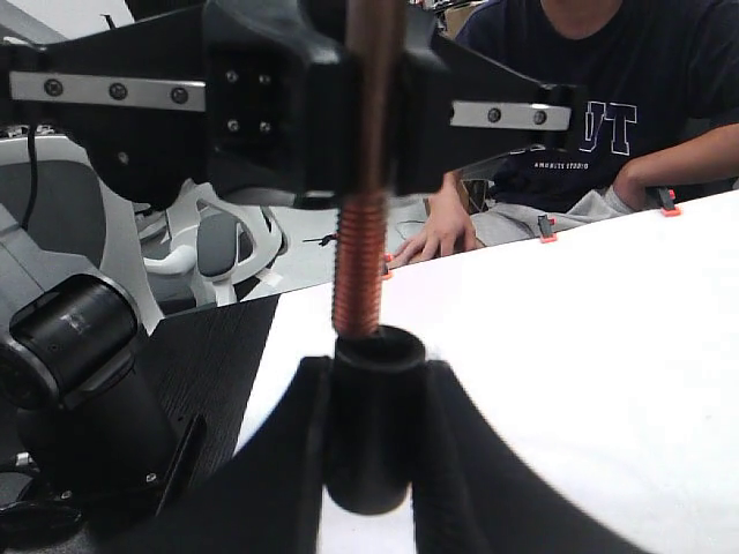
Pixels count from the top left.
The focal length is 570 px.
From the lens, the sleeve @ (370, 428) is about 10.0 cm away.
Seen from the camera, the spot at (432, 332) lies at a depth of 54.4 cm.
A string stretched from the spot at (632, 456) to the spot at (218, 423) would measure 33.4 cm.
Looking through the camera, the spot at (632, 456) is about 36.6 cm away.
